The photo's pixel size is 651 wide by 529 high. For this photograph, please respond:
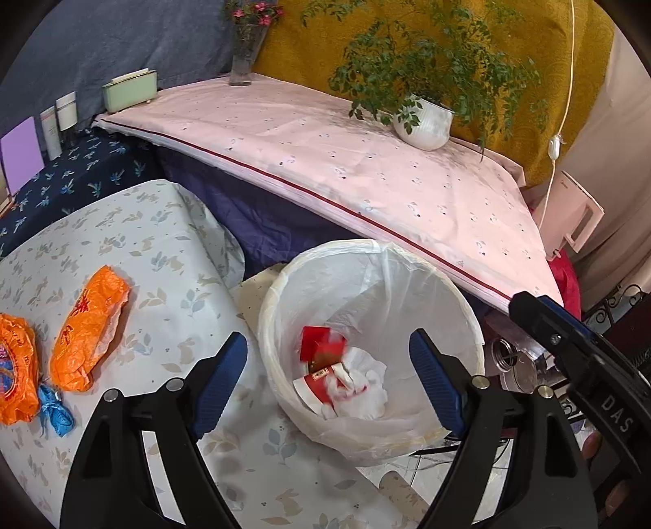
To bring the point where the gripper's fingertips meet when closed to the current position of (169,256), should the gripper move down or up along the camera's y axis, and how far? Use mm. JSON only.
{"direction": "up", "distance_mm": 44}

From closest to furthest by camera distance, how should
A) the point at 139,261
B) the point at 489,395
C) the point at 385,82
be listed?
the point at 489,395
the point at 139,261
the point at 385,82

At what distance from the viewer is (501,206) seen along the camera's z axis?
49.4 cm

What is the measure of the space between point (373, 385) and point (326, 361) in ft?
0.289

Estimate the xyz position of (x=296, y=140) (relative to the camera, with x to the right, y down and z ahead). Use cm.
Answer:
(-5.7, -23.6, 43.7)

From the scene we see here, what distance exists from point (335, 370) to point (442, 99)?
717 millimetres

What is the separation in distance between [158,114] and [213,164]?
13.08 inches

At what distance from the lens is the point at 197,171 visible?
604mm

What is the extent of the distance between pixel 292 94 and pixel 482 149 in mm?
655

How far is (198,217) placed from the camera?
43.9 cm

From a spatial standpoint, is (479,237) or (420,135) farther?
(420,135)

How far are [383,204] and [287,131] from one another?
0.920 ft

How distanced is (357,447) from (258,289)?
423 millimetres

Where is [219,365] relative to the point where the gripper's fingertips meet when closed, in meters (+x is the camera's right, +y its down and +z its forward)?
(-0.041, 0.004, -0.046)

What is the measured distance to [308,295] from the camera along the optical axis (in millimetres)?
337

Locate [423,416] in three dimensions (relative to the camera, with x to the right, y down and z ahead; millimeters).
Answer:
(94, 148, 197)

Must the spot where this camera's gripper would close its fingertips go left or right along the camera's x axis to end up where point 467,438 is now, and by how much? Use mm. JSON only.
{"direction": "right", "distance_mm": 38}

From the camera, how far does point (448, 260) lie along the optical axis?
308 millimetres

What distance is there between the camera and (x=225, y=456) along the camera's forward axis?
0.457 feet

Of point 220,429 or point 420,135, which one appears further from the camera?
point 420,135

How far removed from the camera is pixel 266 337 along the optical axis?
203 mm

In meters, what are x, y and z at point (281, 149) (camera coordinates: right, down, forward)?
(-0.072, -0.185, 0.371)

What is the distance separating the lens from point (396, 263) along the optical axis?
0.327 meters

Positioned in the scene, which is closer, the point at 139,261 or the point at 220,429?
the point at 220,429

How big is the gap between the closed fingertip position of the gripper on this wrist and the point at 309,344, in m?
0.277

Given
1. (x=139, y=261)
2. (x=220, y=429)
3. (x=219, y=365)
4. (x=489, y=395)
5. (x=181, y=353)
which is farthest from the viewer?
(x=139, y=261)

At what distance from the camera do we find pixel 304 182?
13.44 inches
